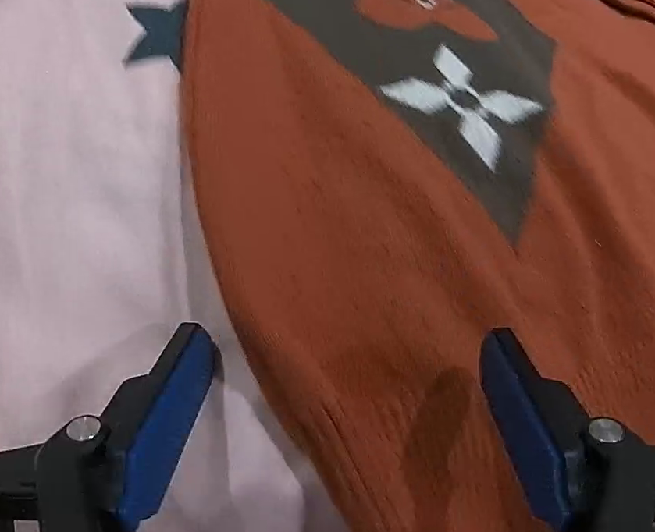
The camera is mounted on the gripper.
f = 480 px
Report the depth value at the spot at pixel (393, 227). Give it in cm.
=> 14.2 cm
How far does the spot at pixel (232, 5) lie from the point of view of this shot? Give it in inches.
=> 6.3 in
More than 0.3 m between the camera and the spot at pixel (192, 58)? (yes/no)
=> no
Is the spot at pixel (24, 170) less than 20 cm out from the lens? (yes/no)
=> yes
